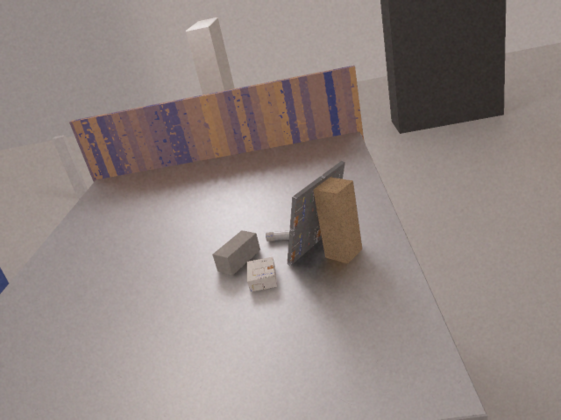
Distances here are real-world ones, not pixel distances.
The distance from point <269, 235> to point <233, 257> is 12cm.
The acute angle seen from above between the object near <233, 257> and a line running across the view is 55 deg.
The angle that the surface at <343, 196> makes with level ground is 89 deg.
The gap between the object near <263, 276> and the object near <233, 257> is 3cm.
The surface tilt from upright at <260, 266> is 90 deg.
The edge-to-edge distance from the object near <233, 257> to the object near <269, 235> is 3cm.
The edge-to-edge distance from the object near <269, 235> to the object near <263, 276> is 10cm.
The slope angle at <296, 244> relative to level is 73 deg.
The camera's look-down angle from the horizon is 27 deg.
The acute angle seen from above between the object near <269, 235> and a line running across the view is 9 deg.
